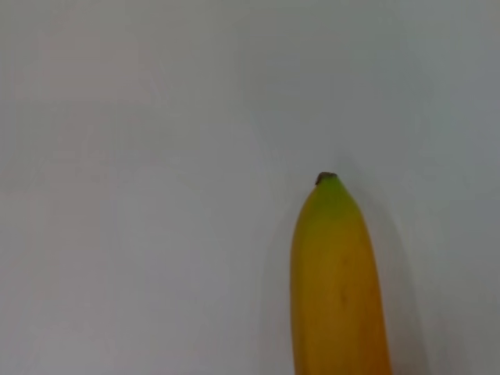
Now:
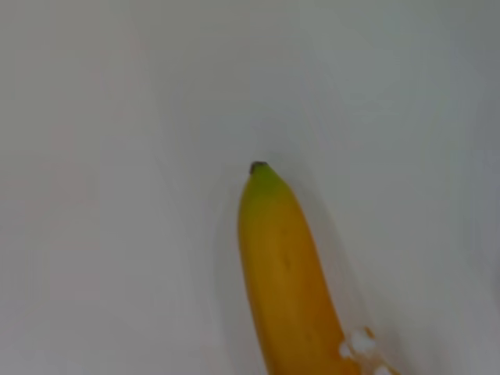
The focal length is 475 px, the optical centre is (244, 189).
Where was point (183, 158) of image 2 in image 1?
[237, 96]
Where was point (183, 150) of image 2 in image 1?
[238, 87]
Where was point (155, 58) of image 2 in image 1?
out of view
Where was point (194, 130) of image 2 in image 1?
[251, 65]
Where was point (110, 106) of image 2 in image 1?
[164, 39]
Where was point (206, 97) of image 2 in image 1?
[265, 30]
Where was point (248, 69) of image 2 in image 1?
[313, 0]
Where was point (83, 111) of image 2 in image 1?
[137, 44]
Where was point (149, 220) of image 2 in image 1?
[200, 159]
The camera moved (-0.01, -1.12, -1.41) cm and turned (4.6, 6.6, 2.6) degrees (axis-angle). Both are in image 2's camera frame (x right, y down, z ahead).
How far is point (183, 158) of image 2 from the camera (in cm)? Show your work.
In image 1: (237, 96)
Lens distortion: small
Without the rotation = (237, 96) rotated by (-4.6, -6.6, -2.6) degrees = (179, 136)
Shift in y = 136 - 158 = -22 px
Pixels from centre = 136 - 189 = -53 px
Depth = (focal length * move down - pixels from centre * move ahead) / shift = (475 * (-1.12) - (-53) * (-1.41)) / (-22) = (-532 - 74.73) / (-22) = -606.73 / (-22) = 27.6 cm
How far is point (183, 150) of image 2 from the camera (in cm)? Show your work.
In image 1: (238, 87)
Lens distortion: small
Without the rotation = (238, 87) rotated by (-4.6, -6.6, -2.6) degrees = (180, 127)
Shift in y = 127 - 150 = -23 px
Pixels from centre = 127 - 189 = -62 px
Depth = (focal length * move down - pixels from centre * move ahead) / shift = (475 * (-1.12) - (-62) * (-1.41)) / (-23) = (-532 - 87.42) / (-23) = -619.42 / (-23) = 26.9 cm
